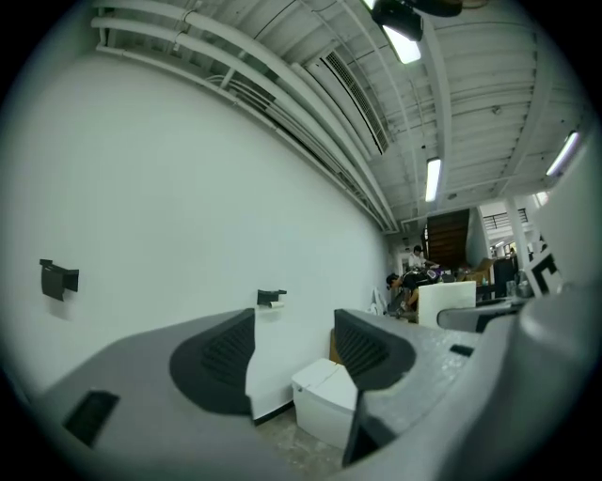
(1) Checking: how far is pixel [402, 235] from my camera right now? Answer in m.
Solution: Depth: 4.796 m.
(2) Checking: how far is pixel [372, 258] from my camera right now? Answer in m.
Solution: Depth: 2.755 m.
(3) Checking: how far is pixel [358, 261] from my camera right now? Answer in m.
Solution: Depth: 2.164 m.
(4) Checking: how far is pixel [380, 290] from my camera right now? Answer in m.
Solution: Depth: 3.097 m.
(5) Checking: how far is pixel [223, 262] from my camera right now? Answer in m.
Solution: Depth: 0.723 m.
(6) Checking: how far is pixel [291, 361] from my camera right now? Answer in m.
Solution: Depth: 0.924 m.
